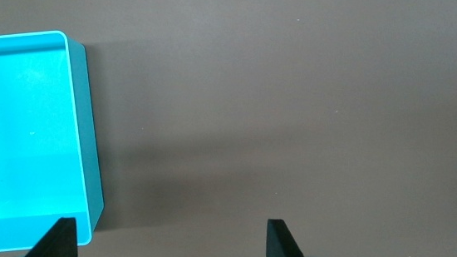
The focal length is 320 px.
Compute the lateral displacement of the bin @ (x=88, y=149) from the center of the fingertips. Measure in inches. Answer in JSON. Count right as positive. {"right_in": -4.9}
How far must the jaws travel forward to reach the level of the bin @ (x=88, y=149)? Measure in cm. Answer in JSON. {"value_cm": 24.8}
